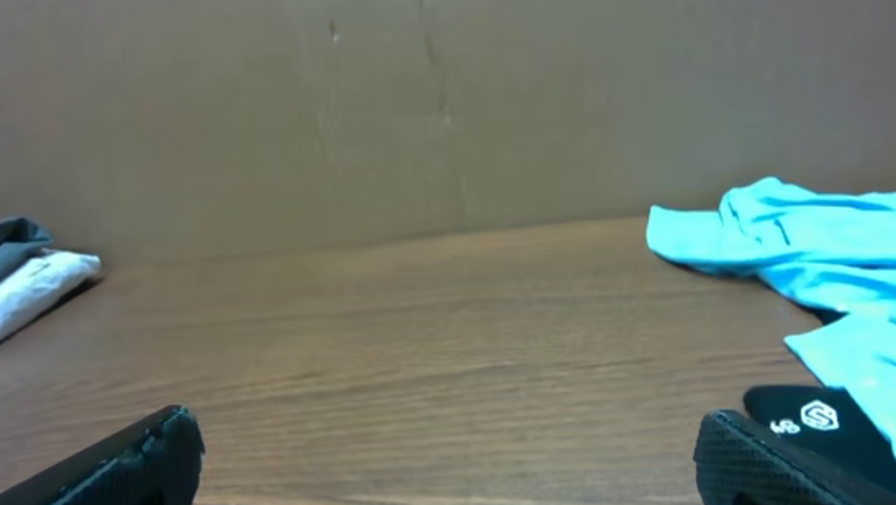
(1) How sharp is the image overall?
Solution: Somewhat soft and blurry.
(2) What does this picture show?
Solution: A brown wood-grain surface against a plain backdrop, with crumpled light blue fabric and a black item bearing a white logo on the right, a grey and white item at the left edge, and two dark gripper fingers in the lower corners.
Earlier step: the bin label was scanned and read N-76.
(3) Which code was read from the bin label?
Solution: N-76
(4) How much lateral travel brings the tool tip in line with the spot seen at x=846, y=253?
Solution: 30.0cm to the right.
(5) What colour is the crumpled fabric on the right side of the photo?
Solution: The fabric is light blue, close to turquoise.
